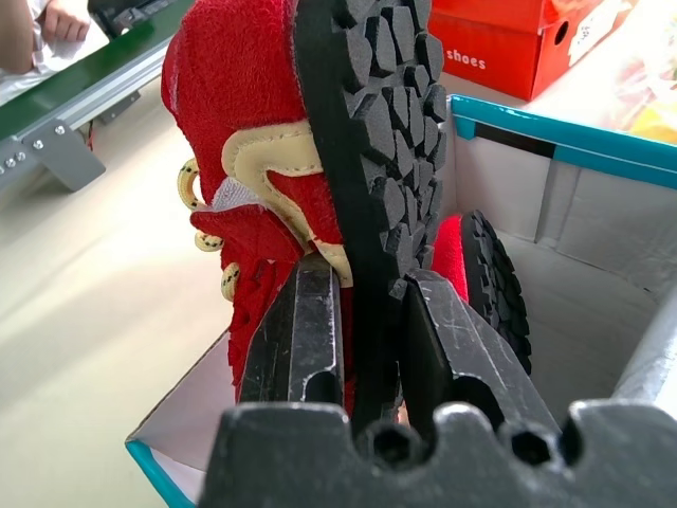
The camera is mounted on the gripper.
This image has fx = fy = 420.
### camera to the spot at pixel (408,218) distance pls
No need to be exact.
Estimated at 9 cm.

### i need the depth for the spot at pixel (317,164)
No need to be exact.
8 cm or so.

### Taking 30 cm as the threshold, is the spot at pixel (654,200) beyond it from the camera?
nope

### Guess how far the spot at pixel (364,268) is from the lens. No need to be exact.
It's roughly 8 cm from the lens.

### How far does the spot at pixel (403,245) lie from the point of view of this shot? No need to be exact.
The camera is 8 cm from the spot at pixel (403,245).

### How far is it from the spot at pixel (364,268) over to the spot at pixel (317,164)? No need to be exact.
My estimate is 2 cm.

